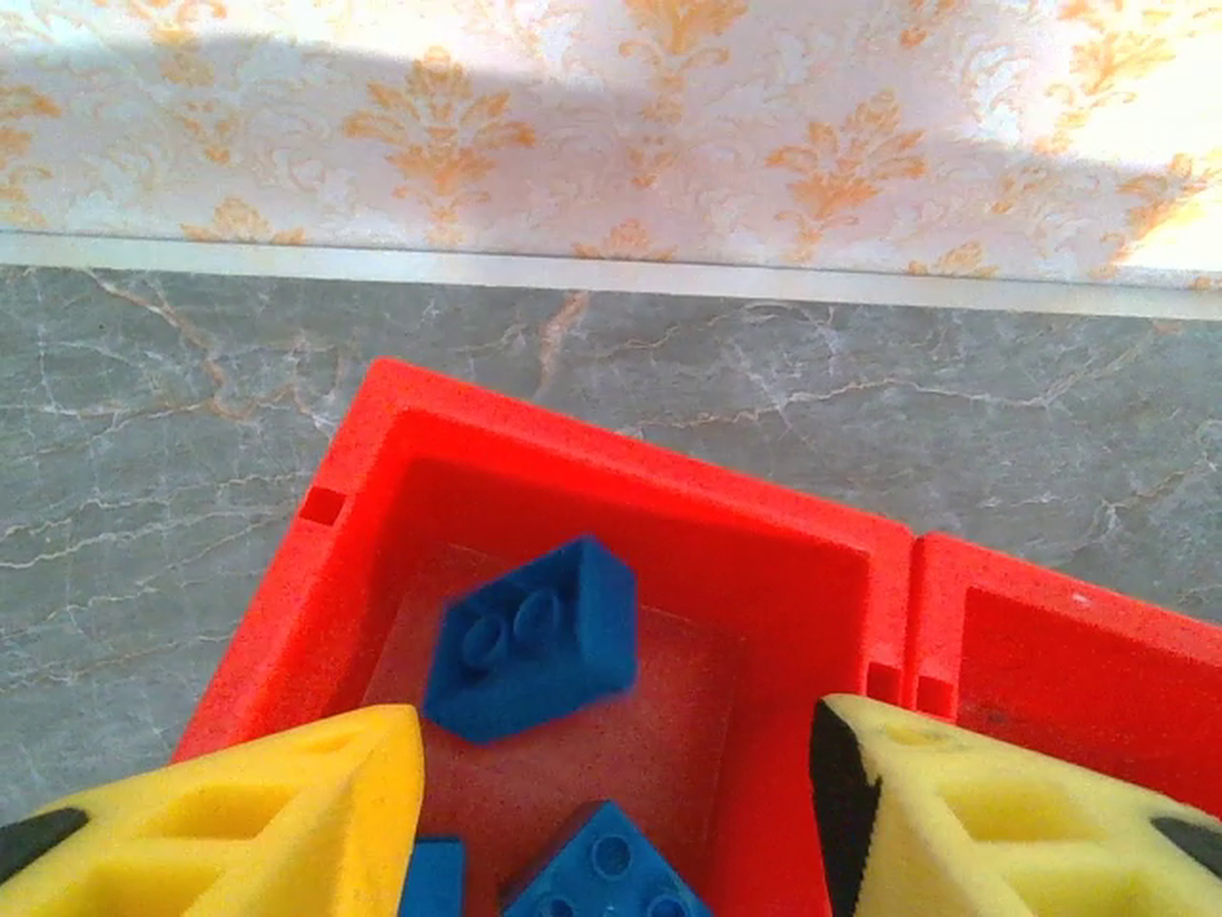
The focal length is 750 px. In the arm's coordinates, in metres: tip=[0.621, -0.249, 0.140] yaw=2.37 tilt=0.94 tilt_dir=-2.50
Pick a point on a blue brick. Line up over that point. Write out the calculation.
Blue brick: at (440, 858)
Spot straight below the gripper: (527, 790)
Offset right in the image ~ -0.021 m
Offset up in the image ~ -0.015 m
Image right, in the arm's axes = (cos(yaw), sin(yaw)) = (cos(2.37), sin(2.37)) = (-0.717, 0.697)
Image up, in the arm's axes = (-sin(yaw), cos(yaw)) = (-0.697, -0.717)
Move = offset right * image right + offset up * image up = -0.021 * (-0.717, 0.697) + (-0.015) * (-0.697, -0.717) = (0.026, -0.004) m
New position = tip + move = (0.621, -0.249) + (0.026, -0.004) = (0.647, -0.253) m
Distance to move = sqrt(0.026**2 + (-0.004)**2) = 0.026 m
Lined up before moving (within 0.02 m)? 0.026 >= 0.02, so no
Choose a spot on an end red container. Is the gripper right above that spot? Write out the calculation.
End red container: at (774, 591)
Spot straight below the gripper: (527, 790)
Offset right in the image ~ 0.053 m
Offset up in the image ~ 0.042 m
Image right, in the arm's axes = (cos(yaw), sin(yaw)) = (cos(2.37), sin(2.37)) = (-0.717, 0.697)
Image up, in the arm's axes = (-sin(yaw), cos(yaw)) = (-0.697, -0.717)
Move = offset right * image right + offset up * image up = 0.053 * (-0.717, 0.697) + 0.042 * (-0.697, -0.717) = (-0.067, 0.007) m
New position = tip + move = (0.621, -0.249) + (-0.067, 0.007) = (0.554, -0.242) m
Distance to move = sqrt((-0.067)**2 + 0.007**2) = 0.067 m
Lined up (within 0.02 m)? 0.067 >= 0.02, so no
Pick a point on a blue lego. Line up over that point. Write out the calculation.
Blue lego: at (541, 640)
Spot straight below the gripper: (527, 790)
Offset right in the image ~ -0.002 m
Offset up in the image ~ 0.028 m
Image right, in the arm's axes = (cos(yaw), sin(yaw)) = (cos(2.37), sin(2.37)) = (-0.717, 0.697)
Image up, in the arm's axes = (-sin(yaw), cos(yaw)) = (-0.697, -0.717)
Move = offset right * image right + offset up * image up = -0.002 * (-0.717, 0.697) + 0.028 * (-0.697, -0.717) = (-0.018, -0.021) m
New position = tip + move = (0.621, -0.249) + (-0.018, -0.021) = (0.603, -0.270) m
Distance to move = sqrt((-0.018)**2 + (-0.021)**2) = 0.028 m
Lined up before moving (within 0.02 m)? 0.028 >= 0.02, so no
